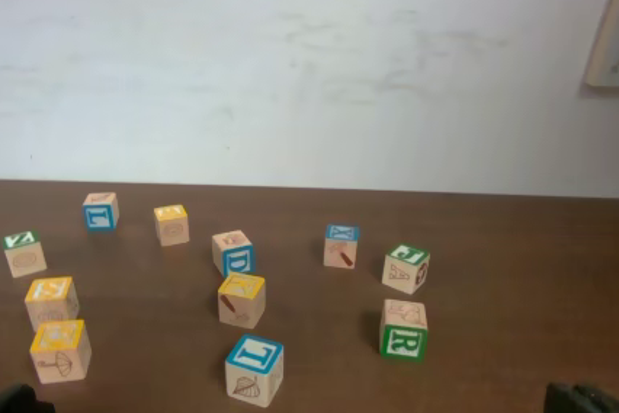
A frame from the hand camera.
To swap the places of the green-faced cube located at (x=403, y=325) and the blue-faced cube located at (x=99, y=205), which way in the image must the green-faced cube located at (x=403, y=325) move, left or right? left
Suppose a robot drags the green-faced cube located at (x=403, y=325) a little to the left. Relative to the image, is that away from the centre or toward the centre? toward the centre
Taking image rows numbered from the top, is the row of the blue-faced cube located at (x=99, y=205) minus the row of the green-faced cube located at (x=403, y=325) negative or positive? negative
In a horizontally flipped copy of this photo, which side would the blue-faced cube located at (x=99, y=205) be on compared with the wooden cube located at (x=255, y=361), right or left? right
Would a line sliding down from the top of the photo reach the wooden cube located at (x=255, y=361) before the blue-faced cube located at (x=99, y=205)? no
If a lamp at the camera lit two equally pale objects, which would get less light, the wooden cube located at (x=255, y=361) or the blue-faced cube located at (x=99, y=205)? the blue-faced cube
